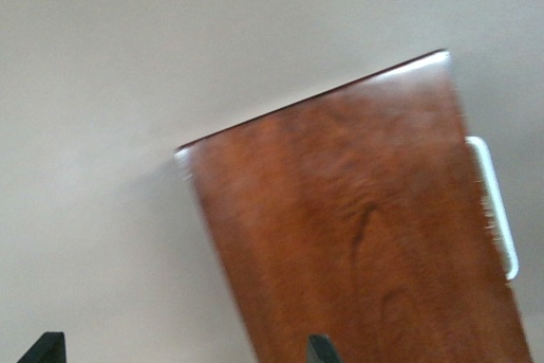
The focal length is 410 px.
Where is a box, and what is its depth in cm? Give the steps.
Pixel: (356, 259)
Edge pixels: (237, 309), (488, 216)
Size in pixels = √((488 − 237)² + (309 − 216)²) = 268 px
Real size ≈ 25.3 cm
Distance from the camera = focal length × real size ÷ size in pixels = 410 × 25.3 ÷ 268 = 38.7 cm
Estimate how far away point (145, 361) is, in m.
0.684
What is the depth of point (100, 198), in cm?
64.3
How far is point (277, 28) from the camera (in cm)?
56.8
